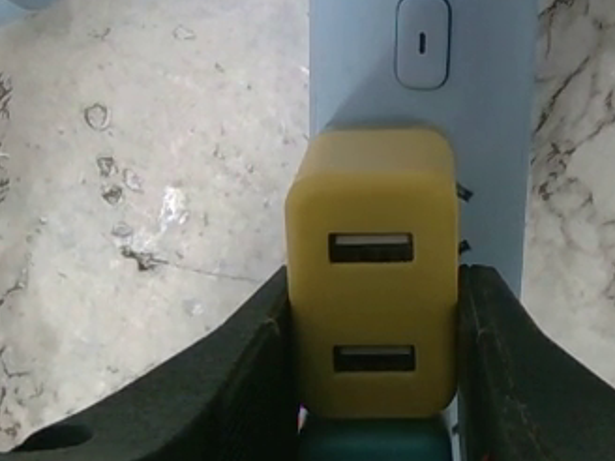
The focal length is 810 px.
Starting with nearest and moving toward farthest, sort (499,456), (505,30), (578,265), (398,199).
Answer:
(499,456), (398,199), (505,30), (578,265)

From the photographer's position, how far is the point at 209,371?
0.096 metres

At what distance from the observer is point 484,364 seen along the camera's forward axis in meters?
0.097

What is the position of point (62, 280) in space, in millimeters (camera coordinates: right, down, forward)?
(-58, 12, 209)

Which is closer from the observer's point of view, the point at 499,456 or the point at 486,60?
the point at 499,456

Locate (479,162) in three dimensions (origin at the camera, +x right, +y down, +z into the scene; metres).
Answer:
(0.034, -0.014, 0.159)

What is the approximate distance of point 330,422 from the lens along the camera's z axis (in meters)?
0.131

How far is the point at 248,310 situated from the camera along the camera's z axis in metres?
0.121

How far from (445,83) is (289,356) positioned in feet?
0.211

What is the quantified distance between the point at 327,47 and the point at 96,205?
76 millimetres

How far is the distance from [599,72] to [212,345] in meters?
0.117

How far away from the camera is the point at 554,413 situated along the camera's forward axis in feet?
0.259

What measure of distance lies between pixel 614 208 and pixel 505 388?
0.371ft

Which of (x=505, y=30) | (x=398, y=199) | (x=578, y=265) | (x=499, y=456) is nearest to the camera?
(x=499, y=456)

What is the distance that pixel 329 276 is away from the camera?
0.399ft

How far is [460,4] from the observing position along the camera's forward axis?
15.0 centimetres

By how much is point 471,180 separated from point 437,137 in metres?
0.024

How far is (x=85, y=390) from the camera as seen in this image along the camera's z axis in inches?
8.59

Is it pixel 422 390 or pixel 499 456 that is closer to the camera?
pixel 499 456

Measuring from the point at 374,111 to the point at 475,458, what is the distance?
0.077 metres

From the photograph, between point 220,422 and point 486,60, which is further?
point 486,60

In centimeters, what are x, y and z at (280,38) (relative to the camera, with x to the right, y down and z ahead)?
(-0.6, -4.4, 18.4)

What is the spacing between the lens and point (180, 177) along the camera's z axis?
0.647 ft
